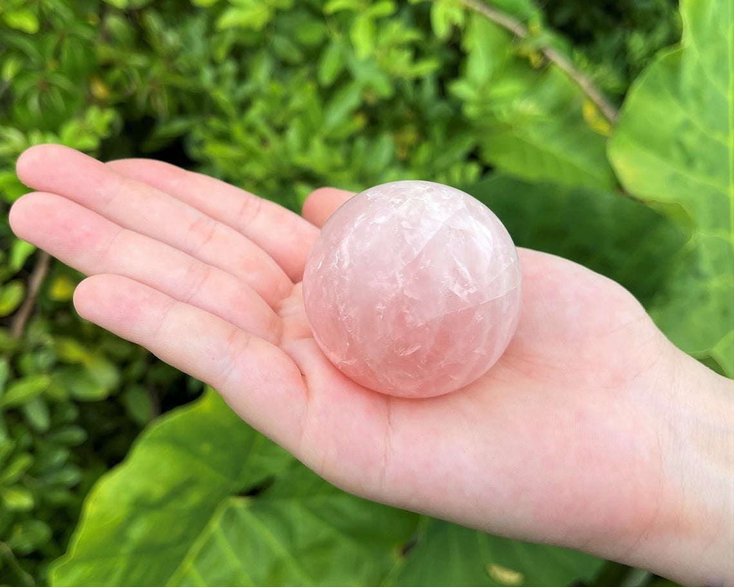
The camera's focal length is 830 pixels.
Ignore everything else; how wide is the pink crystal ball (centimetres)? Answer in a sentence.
To fit around the pink crystal ball, the fingers should spread 5.7 centimetres.
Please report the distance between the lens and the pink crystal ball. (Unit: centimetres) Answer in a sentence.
Along the camera's viewing axis, the pink crystal ball is 21.2 centimetres out.
